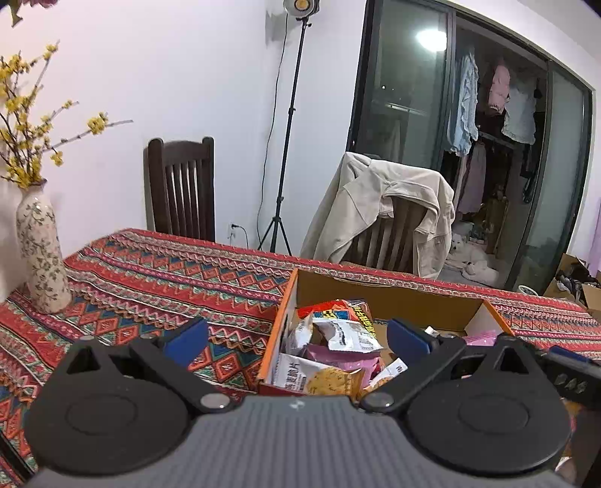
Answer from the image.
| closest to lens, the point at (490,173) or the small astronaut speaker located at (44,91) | not in this picture |
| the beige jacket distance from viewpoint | 108 cm |
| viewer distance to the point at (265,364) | 23 cm |
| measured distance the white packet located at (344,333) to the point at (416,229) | 92 cm |
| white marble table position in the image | not found |
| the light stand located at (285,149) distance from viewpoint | 164 cm |
